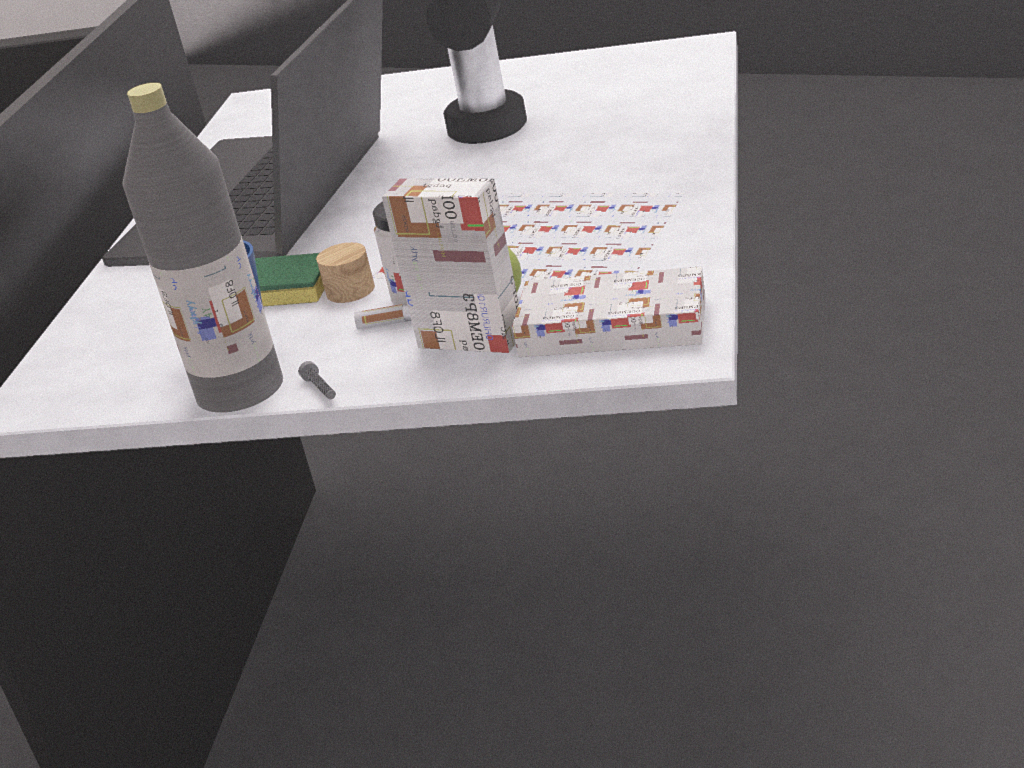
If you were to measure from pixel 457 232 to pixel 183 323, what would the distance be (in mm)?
268

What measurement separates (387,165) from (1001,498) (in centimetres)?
111.3

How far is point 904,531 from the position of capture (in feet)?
7.353

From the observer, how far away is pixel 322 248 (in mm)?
1672

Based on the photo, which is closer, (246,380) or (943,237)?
(246,380)

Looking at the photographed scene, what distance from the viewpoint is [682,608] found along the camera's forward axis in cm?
217.9

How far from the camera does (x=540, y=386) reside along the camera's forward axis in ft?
4.370

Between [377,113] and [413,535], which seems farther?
[413,535]

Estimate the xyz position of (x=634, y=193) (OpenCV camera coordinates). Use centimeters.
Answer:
(14.0, -21.7, 165.1)

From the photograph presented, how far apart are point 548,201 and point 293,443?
1000 mm

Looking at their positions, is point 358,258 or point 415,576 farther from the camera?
point 415,576

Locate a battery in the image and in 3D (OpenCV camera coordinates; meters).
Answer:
[382, 316], at (-0.132, -0.069, 1.474)

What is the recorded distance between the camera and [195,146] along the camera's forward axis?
50.67 inches

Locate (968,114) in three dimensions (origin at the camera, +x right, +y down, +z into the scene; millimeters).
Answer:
(1106, -653, 3512)

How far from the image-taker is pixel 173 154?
127.1 centimetres

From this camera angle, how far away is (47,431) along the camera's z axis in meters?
1.423

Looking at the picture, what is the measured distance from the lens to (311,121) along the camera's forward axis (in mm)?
1666

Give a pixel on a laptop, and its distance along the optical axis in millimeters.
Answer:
(305, 136), 1656 millimeters

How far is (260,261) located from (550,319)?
0.408 meters
